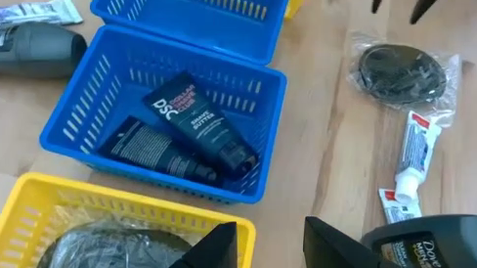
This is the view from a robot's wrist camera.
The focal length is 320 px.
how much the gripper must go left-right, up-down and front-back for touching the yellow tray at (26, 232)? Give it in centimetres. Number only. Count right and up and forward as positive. [-15, -5, 8]
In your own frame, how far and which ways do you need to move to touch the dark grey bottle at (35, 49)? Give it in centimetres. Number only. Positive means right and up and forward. [-17, 6, 17]
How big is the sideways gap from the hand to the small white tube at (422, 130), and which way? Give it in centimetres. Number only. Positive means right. 17
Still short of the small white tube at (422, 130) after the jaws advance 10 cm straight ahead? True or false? true
